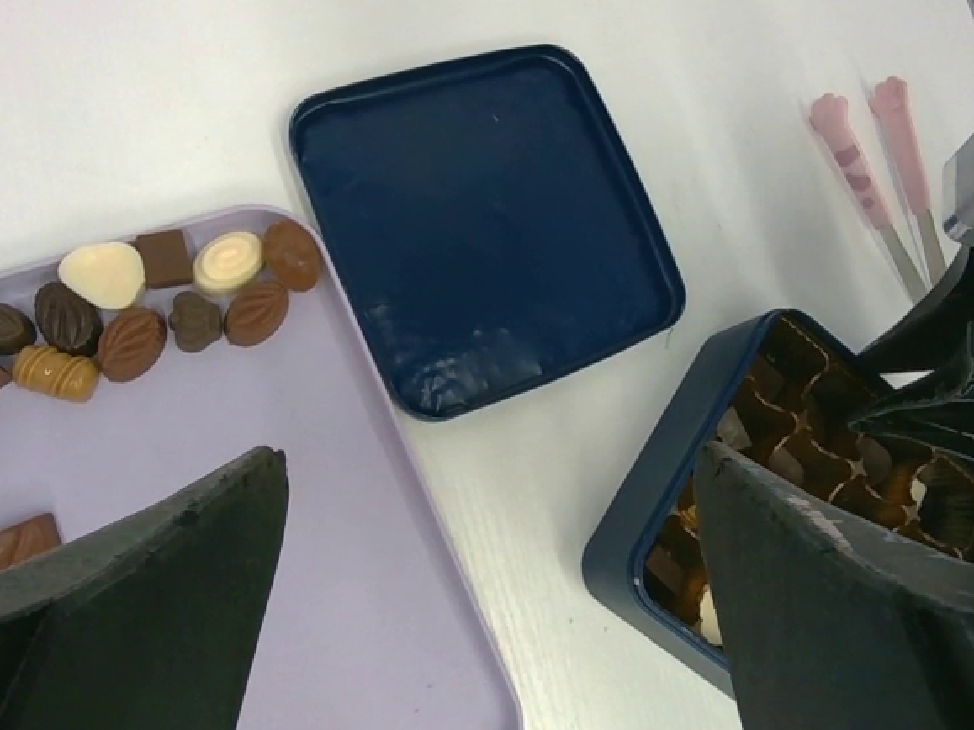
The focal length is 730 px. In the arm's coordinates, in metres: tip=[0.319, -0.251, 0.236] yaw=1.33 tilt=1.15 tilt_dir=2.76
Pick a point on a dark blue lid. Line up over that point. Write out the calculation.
Dark blue lid: pixel (493, 236)
Going straight down, the gripper lands at: (354, 514)
Offset right in the image: about 0.070 m
Offset up in the image: about 0.153 m
Image right, in the arm's axes = (cos(yaw), sin(yaw)) = (cos(1.33), sin(1.33)) = (0.238, 0.971)
Image up, in the arm's axes = (-sin(yaw), cos(yaw)) = (-0.971, 0.238)
Move = offset right * image right + offset up * image up = 0.070 * (0.238, 0.971) + 0.153 * (-0.971, 0.238) = (-0.132, 0.104) m
Target = tip + move = (0.319, -0.251) + (-0.132, 0.104) = (0.187, -0.147) m
Distance to move = sqrt((-0.132)^2 + 0.104^2) = 0.168 m
Already lined up (within 0.02 m)? 0.168 >= 0.02, so no
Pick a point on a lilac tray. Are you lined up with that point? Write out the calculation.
Lilac tray: pixel (379, 687)
Going straight down, the gripper lands at: (354, 514)
Offset right in the image: about 0.014 m
Offset up in the image: about -0.080 m
Image right, in the arm's axes = (cos(yaw), sin(yaw)) = (cos(1.33), sin(1.33)) = (0.238, 0.971)
Image up, in the arm's axes = (-sin(yaw), cos(yaw)) = (-0.971, 0.238)
Move = offset right * image right + offset up * image up = 0.014 * (0.238, 0.971) + (-0.080) * (-0.971, 0.238) = (0.081, -0.005) m
Target = tip + move = (0.319, -0.251) + (0.081, -0.005) = (0.400, -0.256) m
Distance to move = sqrt(0.081^2 + (-0.005)^2) = 0.081 m
Lined up (within 0.02 m)? 0.081 >= 0.02, so no
